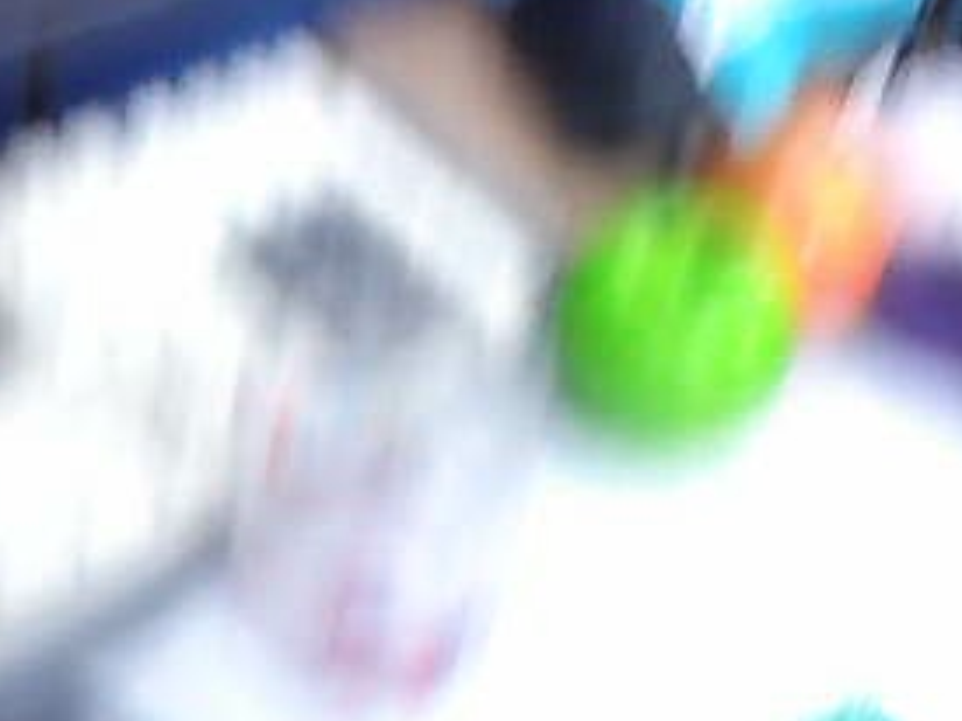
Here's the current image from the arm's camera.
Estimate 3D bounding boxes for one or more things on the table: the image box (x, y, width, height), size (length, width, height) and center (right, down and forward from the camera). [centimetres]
1. clear plastic cup: [231, 273, 315, 434], [12.6, 8.3, 8.3], [-2.7, 2.0, 44.7] cm

